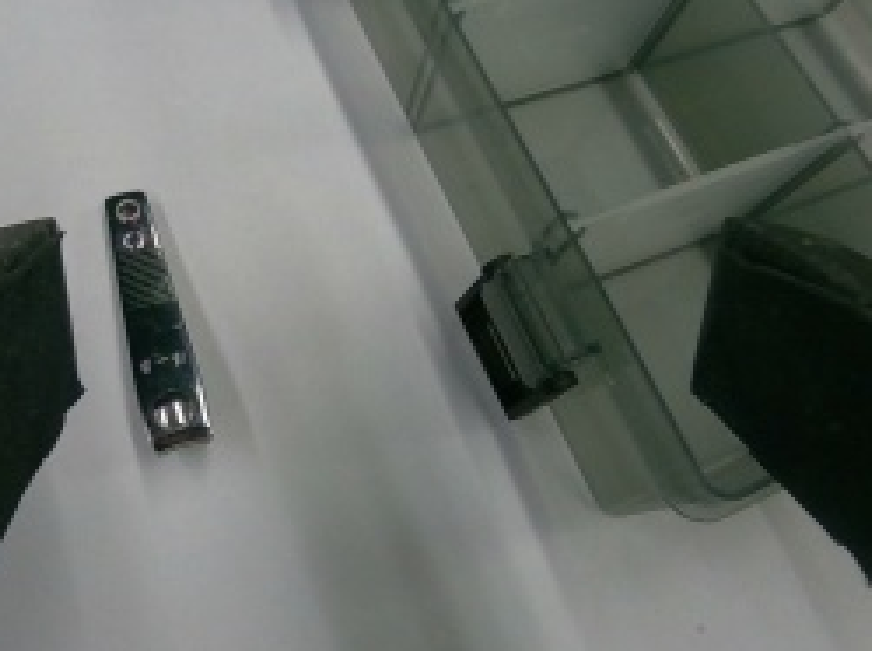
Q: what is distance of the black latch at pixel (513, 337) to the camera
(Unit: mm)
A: About 139 millimeters.
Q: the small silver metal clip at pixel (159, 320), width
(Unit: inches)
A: About 0.5 inches.
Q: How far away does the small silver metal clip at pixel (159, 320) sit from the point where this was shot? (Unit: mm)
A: About 149 millimeters.
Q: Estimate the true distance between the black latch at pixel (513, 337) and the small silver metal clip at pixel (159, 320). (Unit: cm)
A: About 6.7 centimeters.
